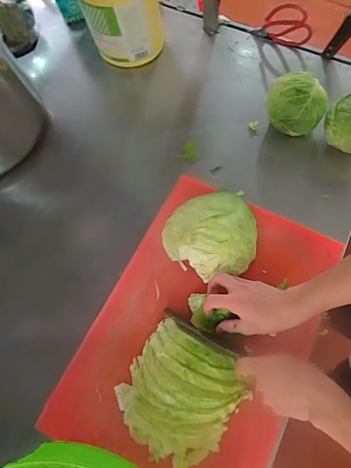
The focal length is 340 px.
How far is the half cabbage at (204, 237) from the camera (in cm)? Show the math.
Edges: (162, 237), (257, 237)
Real size ~ 16.6 cm
Size in pixels = 257 - 162 = 95 px
Depth = focal length * real size / size in pixels = 340 * 16.6 / 95 = 59.4 cm
